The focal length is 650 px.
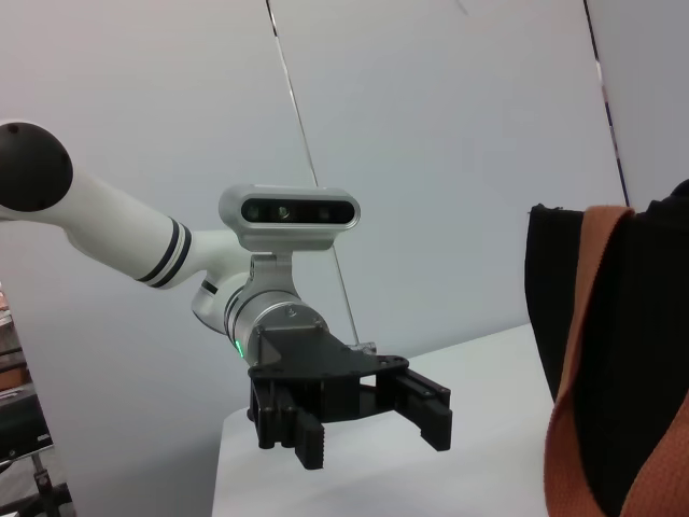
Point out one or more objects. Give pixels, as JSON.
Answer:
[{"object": "bag", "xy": [614, 323]}]

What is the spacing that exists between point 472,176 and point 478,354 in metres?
0.23

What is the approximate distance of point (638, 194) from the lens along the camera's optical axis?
0.84 metres

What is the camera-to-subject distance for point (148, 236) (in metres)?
0.51

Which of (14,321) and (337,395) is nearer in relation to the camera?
(337,395)

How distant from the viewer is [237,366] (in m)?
0.82

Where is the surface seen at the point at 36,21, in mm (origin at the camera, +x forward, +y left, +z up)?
(763, 366, 278)

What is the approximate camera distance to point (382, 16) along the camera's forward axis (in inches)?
31.81

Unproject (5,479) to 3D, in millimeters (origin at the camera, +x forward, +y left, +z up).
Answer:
(1894, 997, -634)

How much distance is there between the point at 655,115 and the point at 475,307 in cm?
31.7

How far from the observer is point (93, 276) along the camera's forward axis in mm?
793

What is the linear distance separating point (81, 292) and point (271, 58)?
365 millimetres

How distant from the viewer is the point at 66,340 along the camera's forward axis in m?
0.80

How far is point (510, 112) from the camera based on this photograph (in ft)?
2.74

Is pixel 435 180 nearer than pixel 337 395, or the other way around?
pixel 337 395

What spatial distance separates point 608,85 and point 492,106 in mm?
151

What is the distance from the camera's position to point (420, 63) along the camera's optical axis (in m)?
0.82
